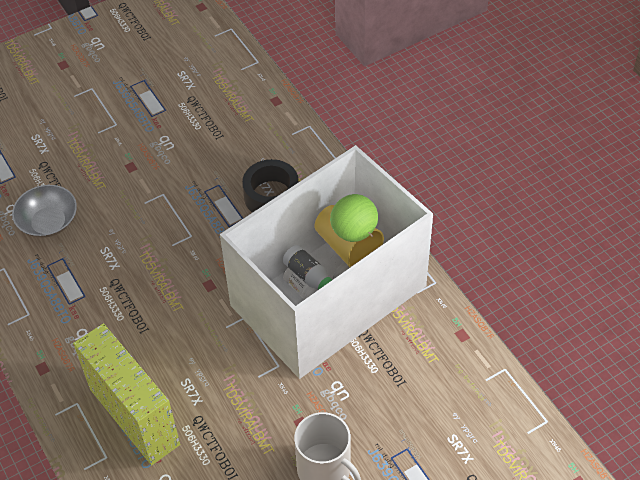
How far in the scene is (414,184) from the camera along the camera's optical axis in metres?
3.35

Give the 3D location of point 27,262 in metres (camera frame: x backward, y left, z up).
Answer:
(-2.208, 0.550, -0.042)

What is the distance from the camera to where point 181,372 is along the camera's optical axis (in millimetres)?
2062

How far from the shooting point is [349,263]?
2.06 metres

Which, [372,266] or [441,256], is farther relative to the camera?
[441,256]

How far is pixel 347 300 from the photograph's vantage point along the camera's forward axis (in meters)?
1.98

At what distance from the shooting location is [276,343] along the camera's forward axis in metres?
2.04

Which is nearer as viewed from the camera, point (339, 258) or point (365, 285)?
point (365, 285)

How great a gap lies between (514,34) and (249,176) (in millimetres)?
1701

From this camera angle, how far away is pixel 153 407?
184.5 centimetres

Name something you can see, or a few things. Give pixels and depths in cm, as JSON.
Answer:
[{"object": "bowl", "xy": [44, 210], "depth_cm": 227.5}, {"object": "box", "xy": [127, 393], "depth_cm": 186.0}]

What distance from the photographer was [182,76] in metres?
2.48

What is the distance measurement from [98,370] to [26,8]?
7.314ft

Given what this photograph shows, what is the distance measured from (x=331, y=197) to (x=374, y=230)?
0.12 metres

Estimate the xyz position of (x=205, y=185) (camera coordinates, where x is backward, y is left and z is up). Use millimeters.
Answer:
(-2308, 225, 107)

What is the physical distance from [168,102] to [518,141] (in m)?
1.34

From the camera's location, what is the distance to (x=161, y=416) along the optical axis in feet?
6.14

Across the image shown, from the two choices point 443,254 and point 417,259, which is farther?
point 443,254
